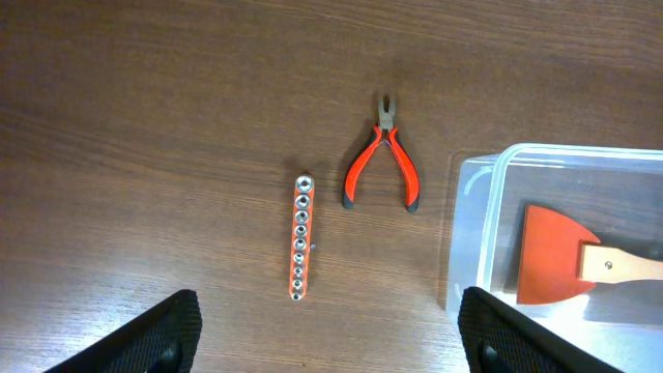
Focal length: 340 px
How far apart are the surface at (555, 45) and the surface at (602, 56) in real space, point to point?
4.7 cm
Looking at this photo, what's the depth of the surface at (116, 159)?
32.5 cm
What's the range from the camera to the surface at (290, 36)?
31.8 cm
How far away from the viewer does the surface at (549, 268) sit?
32.6 cm
